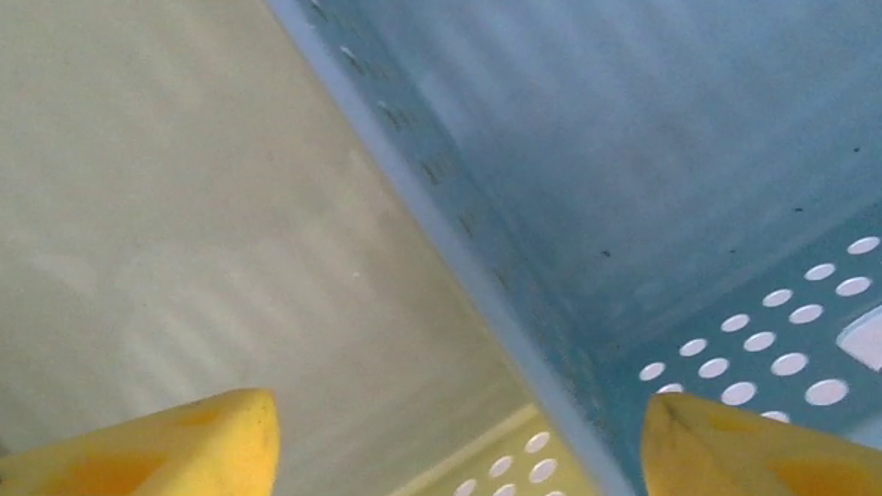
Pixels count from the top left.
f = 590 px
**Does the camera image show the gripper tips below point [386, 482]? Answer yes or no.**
no

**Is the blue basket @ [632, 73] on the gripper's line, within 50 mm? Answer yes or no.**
no

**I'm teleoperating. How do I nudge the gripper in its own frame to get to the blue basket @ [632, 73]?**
57 mm to the right, 25 mm up and 127 mm forward

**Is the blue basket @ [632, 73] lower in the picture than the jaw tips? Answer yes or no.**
no

